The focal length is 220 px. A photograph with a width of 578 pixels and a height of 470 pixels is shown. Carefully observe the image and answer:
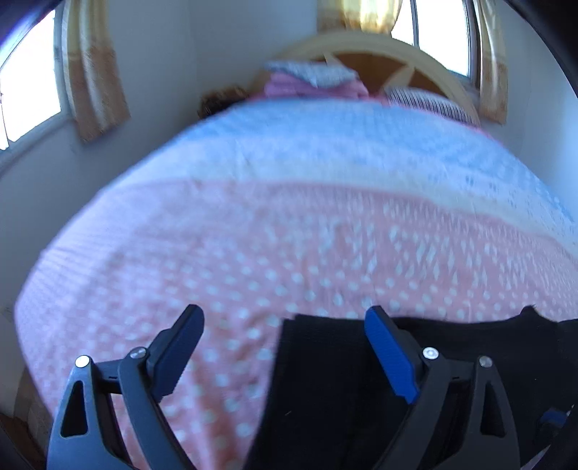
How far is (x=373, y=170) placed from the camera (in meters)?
0.329

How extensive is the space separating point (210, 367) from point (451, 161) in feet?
2.011

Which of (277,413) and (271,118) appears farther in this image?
(271,118)

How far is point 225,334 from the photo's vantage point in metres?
0.160

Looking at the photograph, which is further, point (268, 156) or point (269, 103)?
point (269, 103)

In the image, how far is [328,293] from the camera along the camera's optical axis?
0.186 m

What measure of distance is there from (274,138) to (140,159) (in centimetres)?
116.7

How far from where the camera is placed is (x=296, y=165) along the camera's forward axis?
36.0 centimetres

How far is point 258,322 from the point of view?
168 millimetres

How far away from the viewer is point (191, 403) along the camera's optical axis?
120mm

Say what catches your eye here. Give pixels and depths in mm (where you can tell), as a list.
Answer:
- wooden headboard [379, 51]
- pants [325, 380]: 116 mm
- blue dotted band [325, 145]

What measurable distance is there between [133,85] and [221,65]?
2.548 ft

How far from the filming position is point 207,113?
1315 mm

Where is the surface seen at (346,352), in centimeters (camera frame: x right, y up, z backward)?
(4.1, -6.6, -12.5)

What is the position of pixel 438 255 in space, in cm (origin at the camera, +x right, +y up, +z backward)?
(17.6, -1.0, -20.5)

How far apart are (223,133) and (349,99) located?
0.800 meters

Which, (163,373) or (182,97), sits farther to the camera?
(182,97)

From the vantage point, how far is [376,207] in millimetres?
267
